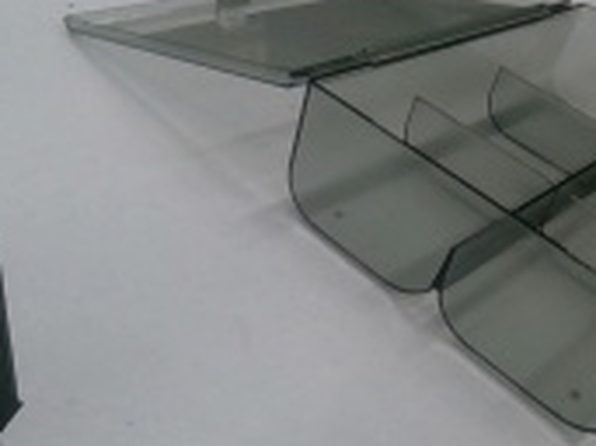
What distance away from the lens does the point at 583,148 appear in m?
0.325

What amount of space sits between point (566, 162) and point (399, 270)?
12.9cm

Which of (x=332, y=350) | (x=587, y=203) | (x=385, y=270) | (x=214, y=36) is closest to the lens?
(x=332, y=350)

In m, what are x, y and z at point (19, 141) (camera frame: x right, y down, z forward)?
(-0.088, -0.026, 0.241)

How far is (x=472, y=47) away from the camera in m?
0.280

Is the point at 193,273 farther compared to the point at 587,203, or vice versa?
the point at 587,203

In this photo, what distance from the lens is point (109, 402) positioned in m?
0.170

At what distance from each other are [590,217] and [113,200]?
17.4 cm

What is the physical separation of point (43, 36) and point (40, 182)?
0.094 meters

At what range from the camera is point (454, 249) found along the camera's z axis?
200 mm

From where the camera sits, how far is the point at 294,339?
199 millimetres

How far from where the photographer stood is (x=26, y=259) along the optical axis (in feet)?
0.656

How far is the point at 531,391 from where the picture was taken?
7.85 inches

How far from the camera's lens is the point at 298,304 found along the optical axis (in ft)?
0.689

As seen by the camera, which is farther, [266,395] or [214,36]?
[214,36]

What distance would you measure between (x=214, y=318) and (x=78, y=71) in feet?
0.429

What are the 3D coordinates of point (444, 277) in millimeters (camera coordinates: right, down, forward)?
(40, 15, 204)
